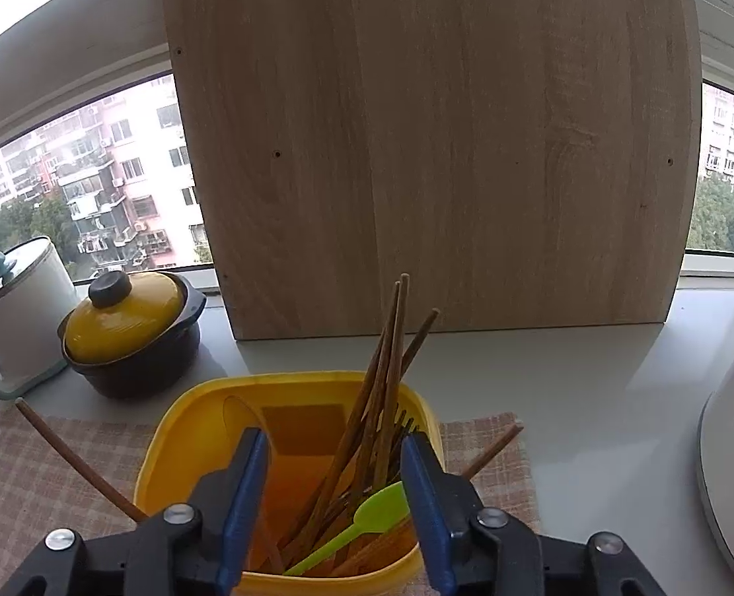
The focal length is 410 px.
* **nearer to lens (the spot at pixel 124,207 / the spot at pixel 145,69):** the spot at pixel 145,69
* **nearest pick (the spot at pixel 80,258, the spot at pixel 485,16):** the spot at pixel 485,16
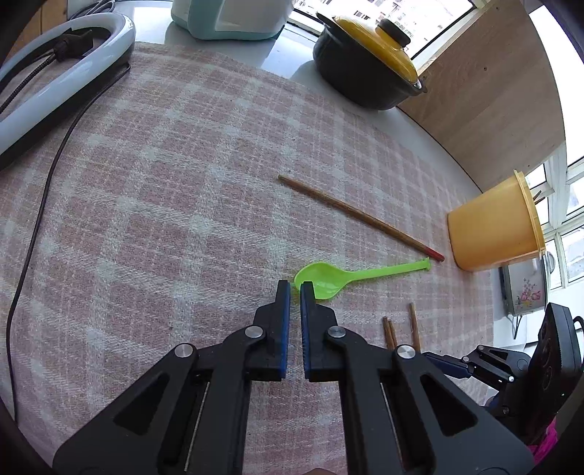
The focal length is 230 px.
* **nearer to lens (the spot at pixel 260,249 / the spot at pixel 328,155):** the spot at pixel 260,249
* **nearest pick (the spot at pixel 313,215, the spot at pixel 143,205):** the spot at pixel 143,205
